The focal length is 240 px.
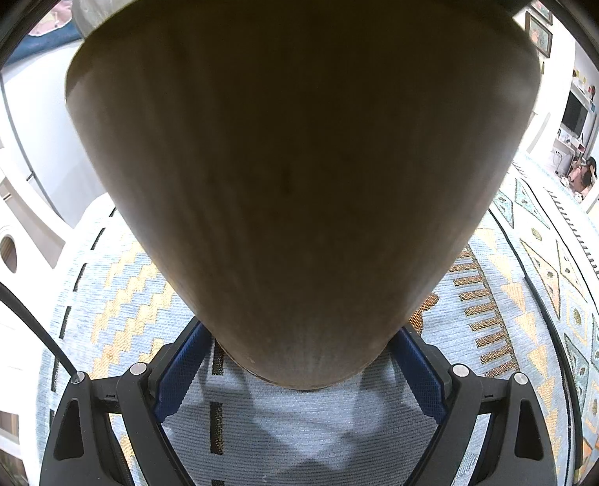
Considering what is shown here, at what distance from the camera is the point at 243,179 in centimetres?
3.5

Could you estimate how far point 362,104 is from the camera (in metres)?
0.029

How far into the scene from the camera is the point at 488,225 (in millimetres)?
162

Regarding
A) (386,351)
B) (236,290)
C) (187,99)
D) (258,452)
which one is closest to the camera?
(187,99)

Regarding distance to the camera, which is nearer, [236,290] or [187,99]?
[187,99]

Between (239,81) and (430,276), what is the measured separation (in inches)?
2.32

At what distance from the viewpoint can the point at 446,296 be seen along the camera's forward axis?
12.4 centimetres

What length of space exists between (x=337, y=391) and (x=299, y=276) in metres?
0.079

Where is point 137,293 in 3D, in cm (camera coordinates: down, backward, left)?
(3.1, -12.6, 10.2)

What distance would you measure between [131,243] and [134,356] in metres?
0.088

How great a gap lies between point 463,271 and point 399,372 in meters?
0.084

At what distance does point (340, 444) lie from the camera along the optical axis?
7.8 centimetres

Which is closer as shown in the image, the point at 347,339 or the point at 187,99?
the point at 187,99

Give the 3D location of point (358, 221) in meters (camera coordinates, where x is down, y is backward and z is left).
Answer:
(-0.004, -0.039, -0.010)

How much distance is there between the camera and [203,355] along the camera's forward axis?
0.094m

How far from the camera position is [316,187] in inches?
1.41

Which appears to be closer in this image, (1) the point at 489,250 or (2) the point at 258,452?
(2) the point at 258,452

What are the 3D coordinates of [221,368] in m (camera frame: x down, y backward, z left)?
(0.060, -0.100, 0.037)

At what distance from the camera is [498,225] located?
16.4 cm

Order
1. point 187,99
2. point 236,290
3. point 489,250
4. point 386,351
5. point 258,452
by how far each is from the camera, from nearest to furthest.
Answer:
point 187,99 → point 236,290 → point 258,452 → point 386,351 → point 489,250

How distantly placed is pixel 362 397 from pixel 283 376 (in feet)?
0.134

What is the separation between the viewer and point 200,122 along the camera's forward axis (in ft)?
0.100

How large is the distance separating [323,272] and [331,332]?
24 millimetres
